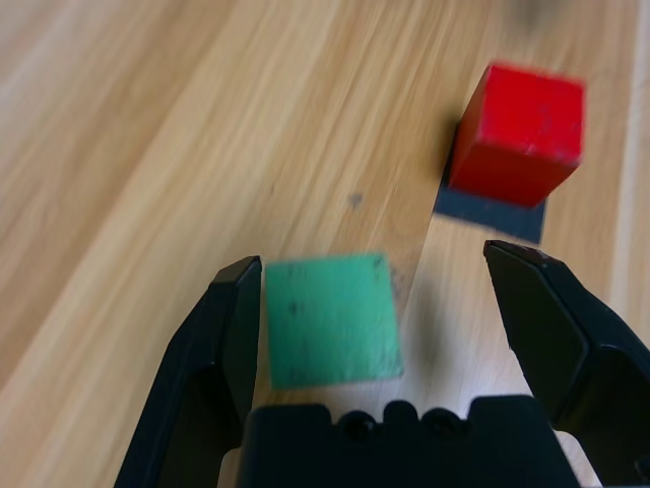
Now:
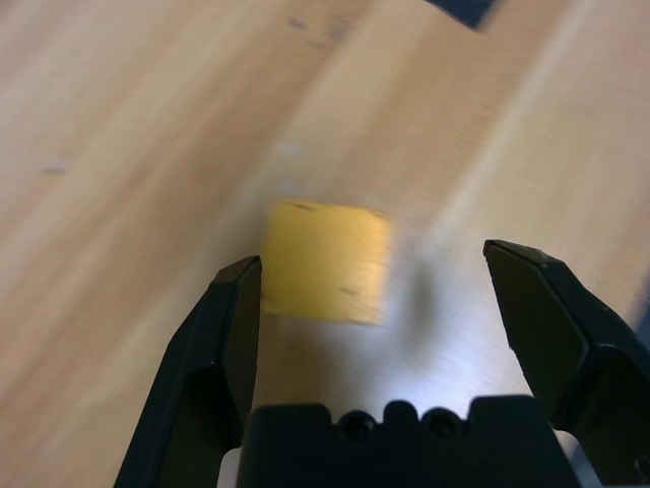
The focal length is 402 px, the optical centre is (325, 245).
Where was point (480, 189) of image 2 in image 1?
hidden
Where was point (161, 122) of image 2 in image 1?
hidden
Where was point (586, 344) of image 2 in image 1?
on the gripper
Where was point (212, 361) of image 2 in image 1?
on the gripper
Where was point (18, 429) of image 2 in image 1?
out of view
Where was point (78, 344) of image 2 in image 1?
out of view
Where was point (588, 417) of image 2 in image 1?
on the gripper
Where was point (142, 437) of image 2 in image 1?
on the gripper
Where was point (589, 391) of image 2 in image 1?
on the gripper
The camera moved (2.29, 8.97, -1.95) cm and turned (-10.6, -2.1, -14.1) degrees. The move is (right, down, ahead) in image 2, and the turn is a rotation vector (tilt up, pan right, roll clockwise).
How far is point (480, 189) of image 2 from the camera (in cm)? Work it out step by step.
Same point in image 1: hidden, so can't triangulate
Depth ≈ 17.8 cm
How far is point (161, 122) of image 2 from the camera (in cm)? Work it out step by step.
Same point in image 1: hidden, so can't triangulate
Depth ≈ 17.7 cm
